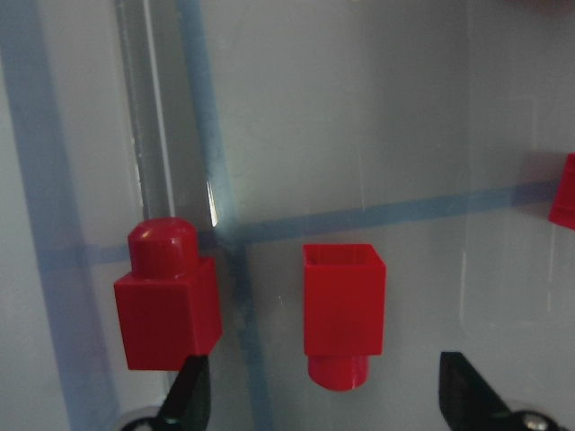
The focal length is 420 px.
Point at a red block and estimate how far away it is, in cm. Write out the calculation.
Pixel: (166, 300)
Opposite edges: (116, 301), (216, 288)
Apparent size = √((216 - 116)² + (301 - 288)²) = 101 px
True size ≈ 4.2 cm
Distance from the camera = focal length · true size / apparent size = 420 · 4.2 / 101 = 17.5 cm
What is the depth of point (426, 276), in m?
0.198
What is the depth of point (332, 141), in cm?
18.5
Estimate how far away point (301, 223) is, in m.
0.192
